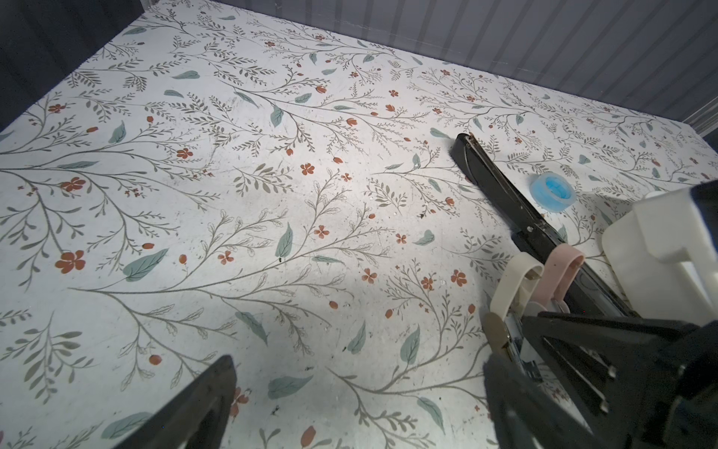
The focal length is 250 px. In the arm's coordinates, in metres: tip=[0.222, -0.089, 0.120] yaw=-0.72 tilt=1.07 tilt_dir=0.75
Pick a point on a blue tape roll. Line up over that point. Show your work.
Blue tape roll: at (552, 191)
Going straight down, the gripper lands at: (329, 388)
Error right in the image: about 0.295 m
Error up in the image: about 0.222 m
Image right, in the arm's axes = (cos(yaw), sin(yaw)) = (cos(-0.72), sin(-0.72)) = (0.752, -0.659)
Image up, in the arm's axes = (-sin(yaw), cos(yaw)) = (0.659, 0.752)
Move = error right * image right + error up * image up = 0.295 * (0.752, -0.659) + 0.222 * (0.659, 0.752) = (0.368, -0.027) m
New position = tip + move = (0.222, -0.089) + (0.368, -0.027) = (0.590, -0.116) m
Distance to move = sqrt(0.368^2 + (-0.027)^2) = 0.369 m
Lined up to begin with (within 0.02 m)? 0.369 >= 0.02, so no
